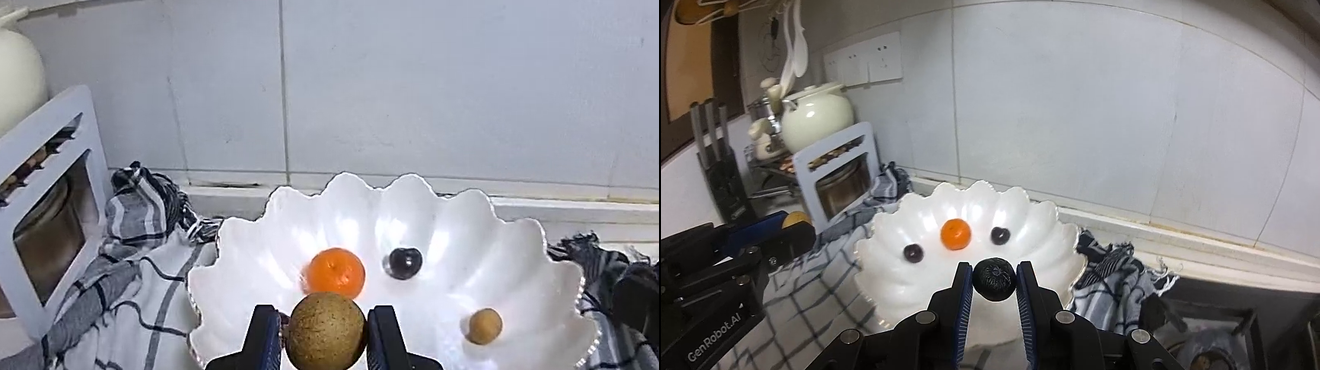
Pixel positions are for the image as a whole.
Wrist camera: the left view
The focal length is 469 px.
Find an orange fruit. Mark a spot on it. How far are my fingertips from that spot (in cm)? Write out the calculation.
Where the fingertips would meet: at (321, 319), depth ~ 13.1 cm
Orange fruit: at (337, 271), depth ~ 35.8 cm
Forward = object depth - fingertip depth = 35.8 - 13.1 = 22.7 cm
Right of the fingertips ~ 1.3 cm
Down from the fingertips ~ 2.1 cm
Distance = sqrt(forward**2 + right**2 + down**2) = sqrt(22.7**2 + 1.3**2 + 2.1**2) = 22.8 cm
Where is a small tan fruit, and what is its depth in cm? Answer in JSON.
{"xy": [483, 325], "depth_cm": 32.6}
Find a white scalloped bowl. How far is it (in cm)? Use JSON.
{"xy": [526, 246], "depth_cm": 36.1}
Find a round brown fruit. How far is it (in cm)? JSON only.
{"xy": [327, 334], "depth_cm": 11.0}
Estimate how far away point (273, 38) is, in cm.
38.3
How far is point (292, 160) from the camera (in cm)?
44.6
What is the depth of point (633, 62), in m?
0.36
